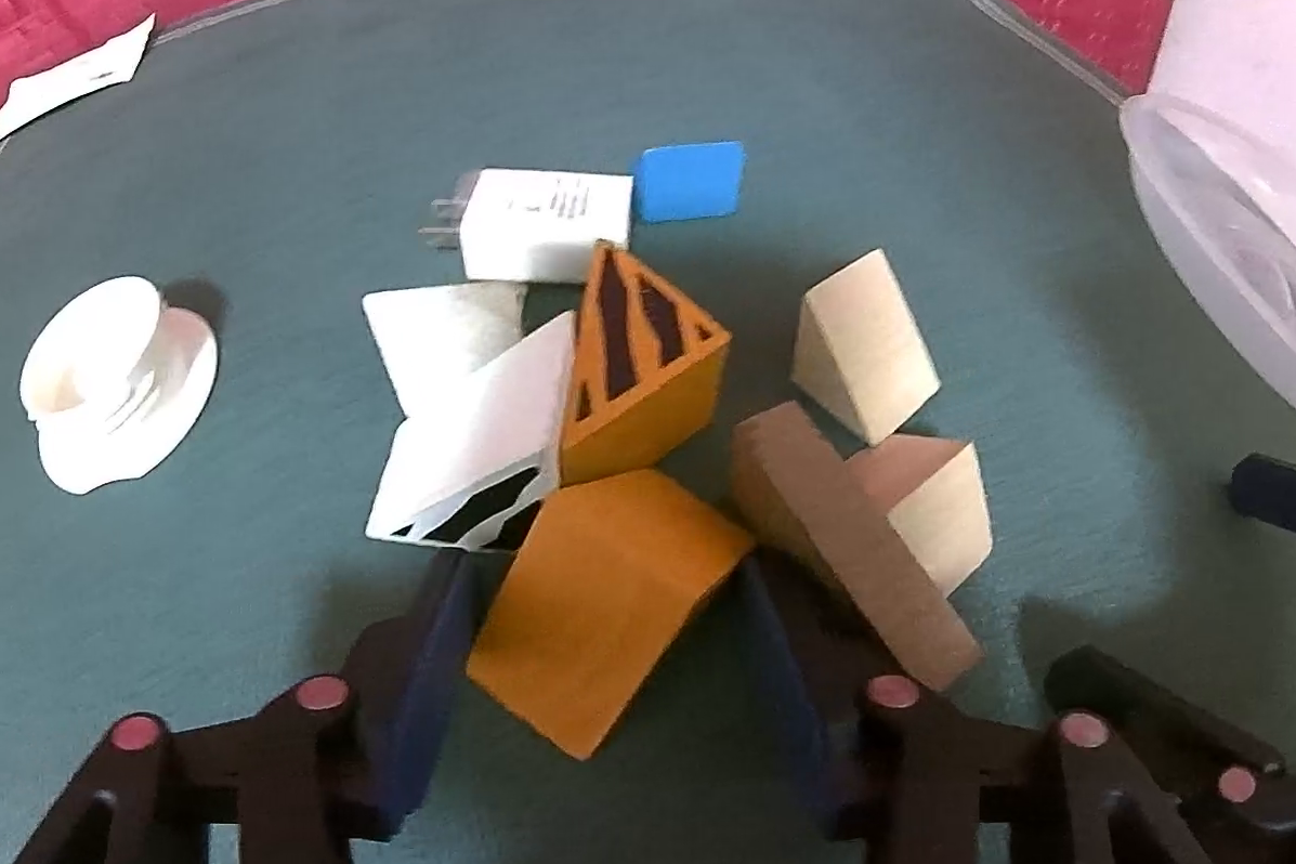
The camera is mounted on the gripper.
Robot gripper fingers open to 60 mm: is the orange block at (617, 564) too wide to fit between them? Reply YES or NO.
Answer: NO
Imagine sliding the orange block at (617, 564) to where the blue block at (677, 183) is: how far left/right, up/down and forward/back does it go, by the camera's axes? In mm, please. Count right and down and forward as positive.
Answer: [18, -87, 80]
